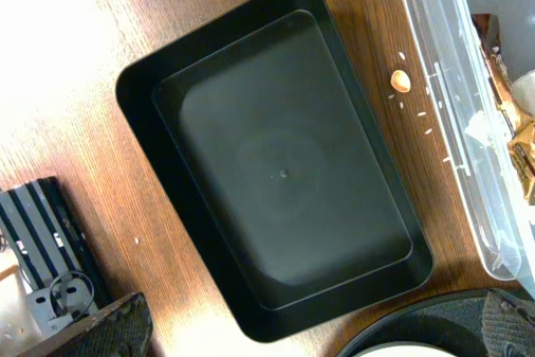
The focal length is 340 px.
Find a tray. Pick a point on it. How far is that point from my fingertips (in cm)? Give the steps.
Where the fingertips would meet: pixel (315, 310), depth ≈ 9.5 cm
Tray: pixel (244, 104), depth ≈ 31.4 cm
Forward = object depth - fingertip depth = 31.4 - 9.5 = 21.9 cm
Right of the fingertips ≈ -6.7 cm
Down from the fingertips ≈ -11.0 cm
Straight-line distance = √(forward² + right² + down²) = √(21.9² + (-6.7)² + (-11.0)²) = 25.4 cm
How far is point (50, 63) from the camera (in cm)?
31.9
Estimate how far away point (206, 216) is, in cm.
33.3
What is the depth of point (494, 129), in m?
0.21
